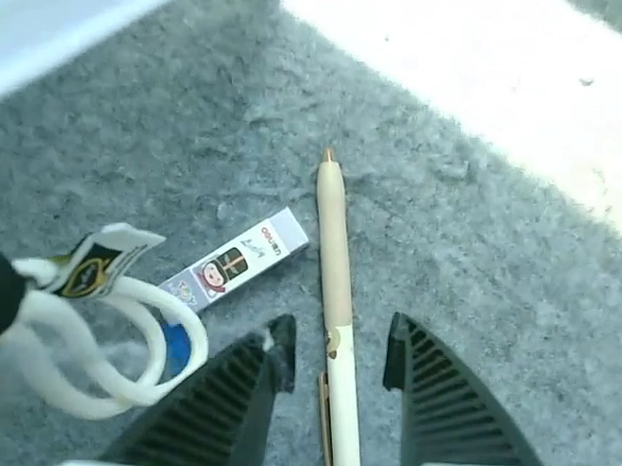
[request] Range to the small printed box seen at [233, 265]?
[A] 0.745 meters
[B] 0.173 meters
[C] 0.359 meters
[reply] B
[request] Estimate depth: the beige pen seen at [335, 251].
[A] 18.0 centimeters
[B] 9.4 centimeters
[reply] A
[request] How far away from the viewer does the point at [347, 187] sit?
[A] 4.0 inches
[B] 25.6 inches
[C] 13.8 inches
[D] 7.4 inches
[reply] D
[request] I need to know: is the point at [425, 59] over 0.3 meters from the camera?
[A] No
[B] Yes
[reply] A
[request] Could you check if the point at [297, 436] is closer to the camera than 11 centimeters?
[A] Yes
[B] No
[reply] B
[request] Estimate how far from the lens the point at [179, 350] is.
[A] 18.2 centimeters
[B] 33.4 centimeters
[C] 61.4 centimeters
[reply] A
